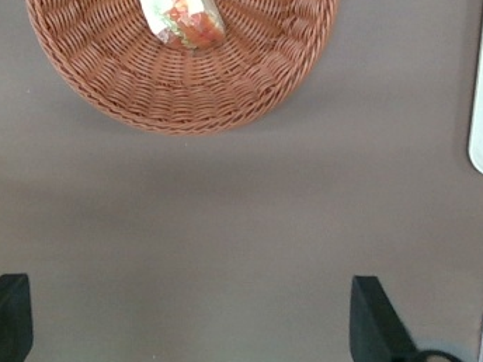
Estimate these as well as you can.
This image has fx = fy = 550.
Q: how much do we shift the wrist sideways to center the fingers on the basket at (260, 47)
Answer in cm.
A: right: 4.0
Q: What's the image-vertical offset of the basket from the gripper's line in the wrist camera in cm?
A: up: 5.0
Q: The basket: still ahead of the fingertips after they advance 73 cm in the direction they face?
A: No
